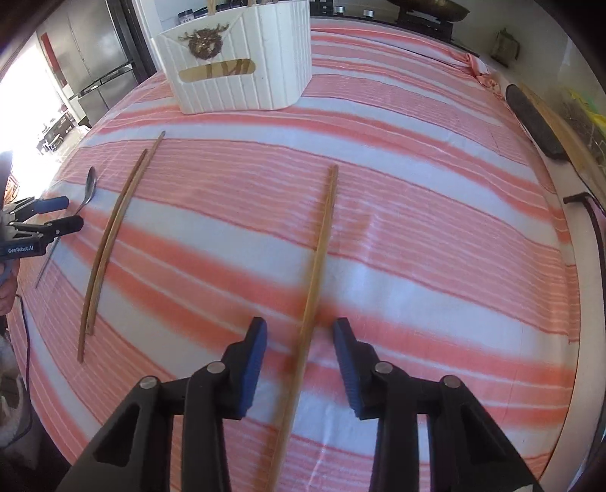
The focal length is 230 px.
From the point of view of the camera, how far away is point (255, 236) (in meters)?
0.148

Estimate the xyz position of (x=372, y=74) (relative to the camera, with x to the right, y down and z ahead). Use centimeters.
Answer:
(10.6, -27.2, 24.3)

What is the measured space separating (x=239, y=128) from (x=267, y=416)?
238 millimetres

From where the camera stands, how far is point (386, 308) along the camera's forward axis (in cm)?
12.5

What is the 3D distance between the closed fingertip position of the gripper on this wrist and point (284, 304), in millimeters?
16

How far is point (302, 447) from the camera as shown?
96mm

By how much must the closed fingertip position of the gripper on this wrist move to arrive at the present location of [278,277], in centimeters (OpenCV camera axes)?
(-1.3, -2.7, 0.7)

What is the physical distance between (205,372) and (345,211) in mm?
126

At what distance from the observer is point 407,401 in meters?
0.059

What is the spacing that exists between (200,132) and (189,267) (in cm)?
15.7

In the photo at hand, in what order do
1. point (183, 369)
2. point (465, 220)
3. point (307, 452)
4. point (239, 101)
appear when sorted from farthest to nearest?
point (239, 101)
point (465, 220)
point (183, 369)
point (307, 452)

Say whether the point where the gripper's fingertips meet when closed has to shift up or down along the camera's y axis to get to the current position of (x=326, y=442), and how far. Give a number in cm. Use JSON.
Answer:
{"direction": "down", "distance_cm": 6.0}

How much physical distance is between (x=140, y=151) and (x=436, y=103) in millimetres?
374

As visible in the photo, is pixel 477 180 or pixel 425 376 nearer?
pixel 425 376

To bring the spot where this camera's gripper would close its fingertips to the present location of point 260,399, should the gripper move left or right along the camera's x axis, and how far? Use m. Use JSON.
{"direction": "left", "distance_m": 0.022}

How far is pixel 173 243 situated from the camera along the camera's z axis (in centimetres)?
15.0

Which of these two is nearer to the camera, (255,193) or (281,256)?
(281,256)

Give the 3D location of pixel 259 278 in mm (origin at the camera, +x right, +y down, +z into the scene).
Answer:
(-23, 10, 136)

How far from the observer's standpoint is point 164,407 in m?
0.061

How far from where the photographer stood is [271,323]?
0.412 ft

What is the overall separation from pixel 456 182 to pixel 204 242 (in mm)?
207

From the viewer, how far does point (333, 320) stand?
4.88 inches

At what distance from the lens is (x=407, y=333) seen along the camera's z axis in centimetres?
11.8

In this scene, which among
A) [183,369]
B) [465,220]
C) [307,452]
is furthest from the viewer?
[465,220]

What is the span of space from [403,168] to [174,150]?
219 mm

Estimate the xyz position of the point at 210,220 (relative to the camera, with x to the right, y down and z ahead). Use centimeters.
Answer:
(-6.3, -2.9, 15.5)
